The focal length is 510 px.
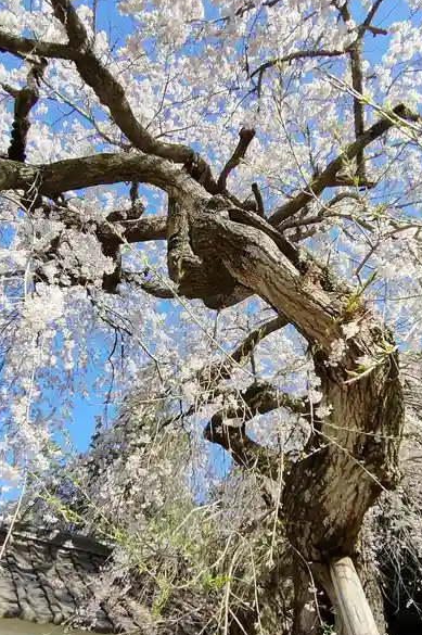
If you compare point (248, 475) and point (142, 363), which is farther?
point (142, 363)

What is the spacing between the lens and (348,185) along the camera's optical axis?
3.82 metres

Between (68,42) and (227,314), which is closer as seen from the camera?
(68,42)

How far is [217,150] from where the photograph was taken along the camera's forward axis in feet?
17.9

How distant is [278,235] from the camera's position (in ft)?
8.77

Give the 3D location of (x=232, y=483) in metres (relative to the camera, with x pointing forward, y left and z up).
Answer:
(3.51, -0.15, -1.15)

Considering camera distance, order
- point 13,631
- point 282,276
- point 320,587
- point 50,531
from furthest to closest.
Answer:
point 50,531, point 13,631, point 320,587, point 282,276

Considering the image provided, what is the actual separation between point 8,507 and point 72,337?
1942 mm

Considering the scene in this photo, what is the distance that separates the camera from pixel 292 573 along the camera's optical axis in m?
3.12

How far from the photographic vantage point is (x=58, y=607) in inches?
141

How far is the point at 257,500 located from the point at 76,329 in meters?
2.29

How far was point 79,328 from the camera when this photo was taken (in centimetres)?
464

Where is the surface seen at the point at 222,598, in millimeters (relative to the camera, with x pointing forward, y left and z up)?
(2268, -54, -1274)

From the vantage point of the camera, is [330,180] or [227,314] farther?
[227,314]

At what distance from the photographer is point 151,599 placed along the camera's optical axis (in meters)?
4.23

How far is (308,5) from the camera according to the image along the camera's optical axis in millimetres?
3739

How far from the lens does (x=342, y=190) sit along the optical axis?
433 cm

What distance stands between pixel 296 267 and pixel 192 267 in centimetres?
57

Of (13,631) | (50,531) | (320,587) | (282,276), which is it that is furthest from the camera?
(50,531)

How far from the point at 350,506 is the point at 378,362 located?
3.19 ft

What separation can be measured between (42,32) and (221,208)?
8.06ft

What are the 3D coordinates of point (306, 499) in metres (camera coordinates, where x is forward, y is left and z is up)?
(2.43, -0.46, -0.88)

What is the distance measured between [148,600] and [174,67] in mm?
4760
